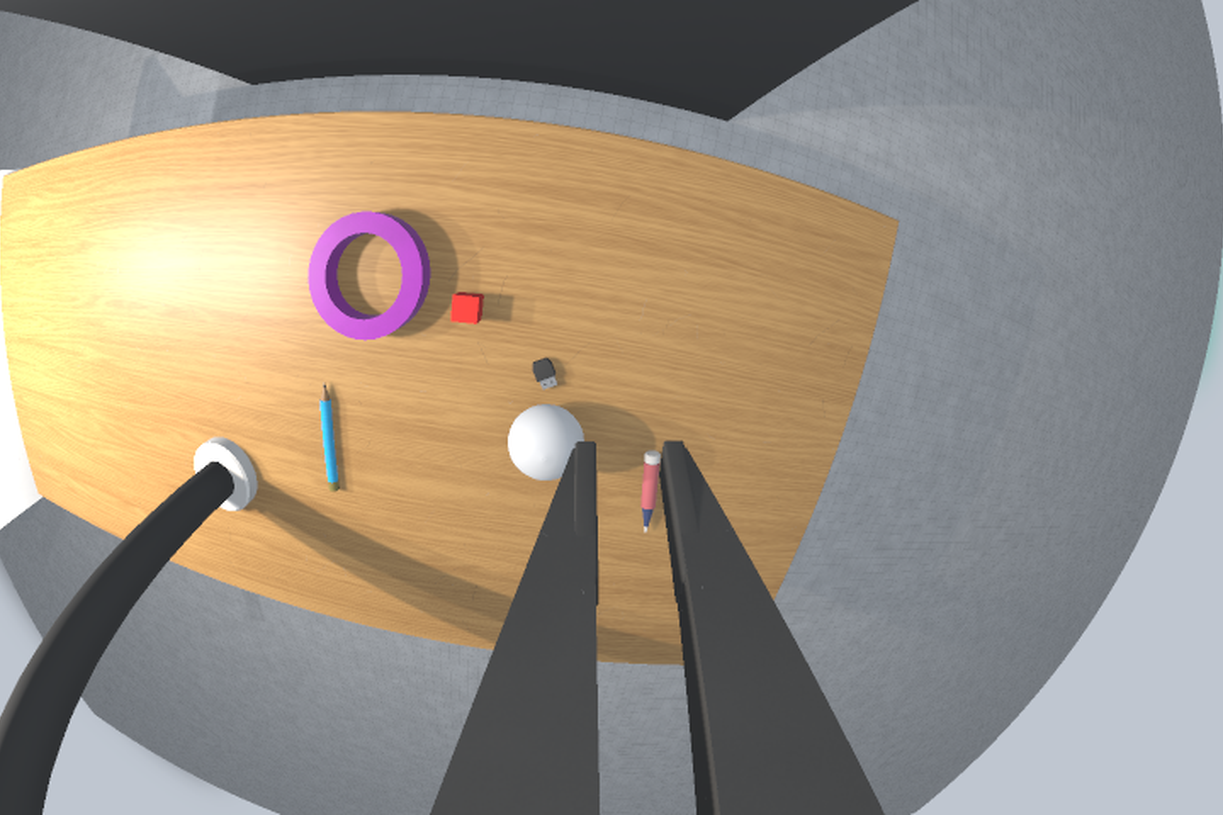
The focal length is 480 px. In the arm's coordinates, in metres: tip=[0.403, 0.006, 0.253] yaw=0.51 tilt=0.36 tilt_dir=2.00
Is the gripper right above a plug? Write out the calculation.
Plug: pixel (544, 372)
Where the gripper would land: (591, 306)
Gap right in the image ≈ -0.041 m
Gap up in the image ≈ -0.057 m
Image right, in the arm's axes = (cos(yaw), sin(yaw)) = (cos(0.51), sin(0.51)) = (0.873, 0.488)
Image up, in the arm's axes = (-sin(yaw), cos(yaw)) = (-0.488, 0.873)
Move = gap right × image right + gap up × image up = -0.041 × (0.873, 0.488) + (-0.057) × (-0.488, 0.873) = (-0.008, -0.070) m
Goal = tip + move = (0.403, 0.006) + (-0.008, -0.070) = (0.395, -0.064) m
Length of the move = √((-0.008)² + (-0.070)²) = 0.070 m
Lined up (within 0.02 m)? 0.070 ≥ 0.02, so no
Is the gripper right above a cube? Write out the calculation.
Cube: pixel (467, 308)
Where the gripper would land: (591, 306)
Gap right in the image ≈ -0.103 m
Gap up in the image ≈ 0.004 m
Image right, in the arm's axes = (cos(yaw), sin(yaw)) = (cos(0.51), sin(0.51)) = (0.873, 0.488)
Image up, in the arm's axes = (-sin(yaw), cos(yaw)) = (-0.488, 0.873)
Move = gap right × image right + gap up × image up = -0.103 × (0.873, 0.488) + 0.004 × (-0.488, 0.873) = (-0.092, -0.047) m
Goal = tip + move = (0.403, 0.006) + (-0.092, -0.047) = (0.311, -0.041) m
Length of the move = √((-0.092)² + (-0.047)²) = 0.103 m
Lined up (within 0.02 m)? 0.103 ≥ 0.02, so no
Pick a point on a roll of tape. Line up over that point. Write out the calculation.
Roll of tape: pixel (328, 274)
Where the gripper would land: (591, 306)
Gap right in the image ≈ -0.235 m
Gap up in the image ≈ 0.043 m
Image right, in the arm's axes = (cos(yaw), sin(yaw)) = (cos(0.51), sin(0.51)) = (0.873, 0.488)
Image up, in the arm's axes = (-sin(yaw), cos(yaw)) = (-0.488, 0.873)
Move = gap right × image right + gap up × image up = -0.235 × (0.873, 0.488) + 0.043 × (-0.488, 0.873) = (-0.226, -0.077) m
Goal = tip + move = (0.403, 0.006) + (-0.226, -0.077) = (0.177, -0.071) m
Length of the move = √((-0.226)² + (-0.077)²) = 0.239 m
Already lined up (within 0.02 m)? 0.239 ≥ 0.02, so no
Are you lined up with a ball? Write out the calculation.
Ball: pixel (544, 440)
Where the gripper would land: (591, 306)
Gap right in the image ≈ -0.040 m
Gap up in the image ≈ -0.099 m
Image right, in the arm's axes = (cos(yaw), sin(yaw)) = (cos(0.51), sin(0.51)) = (0.873, 0.488)
Image up, in the arm's axes = (-sin(yaw), cos(yaw)) = (-0.488, 0.873)
Move = gap right × image right + gap up × image up = -0.040 × (0.873, 0.488) + (-0.099) × (-0.488, 0.873) = (0.013, -0.106) m
Goal = tip + move = (0.403, 0.006) + (0.013, -0.106) = (0.416, -0.100) m
Length of the move = √(0.013² + (-0.106)²) = 0.107 m
Lined up (within 0.02 m)? 0.107 ≥ 0.02, so no
